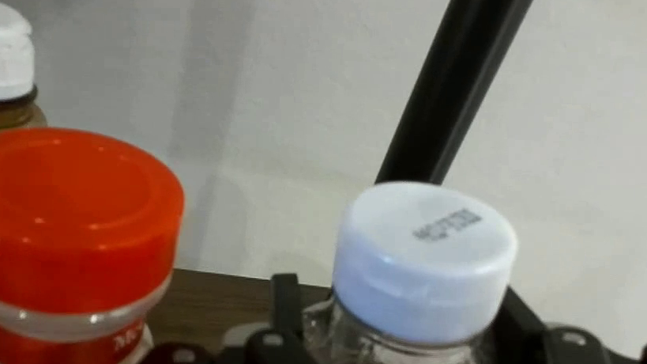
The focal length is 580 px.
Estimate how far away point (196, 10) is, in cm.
35.5
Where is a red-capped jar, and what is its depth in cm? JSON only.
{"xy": [62, 200], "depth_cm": 12.8}
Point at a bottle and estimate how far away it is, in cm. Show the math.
Pixel: (398, 336)
Opposite edges: (332, 292), (491, 321)
Span in pixels = √((491 − 332)² + (321 − 292)²) = 162 px
True span ≈ 3.9 cm
Depth = focal length × true span / span in pixels = 580 × 3.9 / 162 = 14.0 cm
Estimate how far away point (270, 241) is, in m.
0.462
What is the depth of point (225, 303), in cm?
32.0
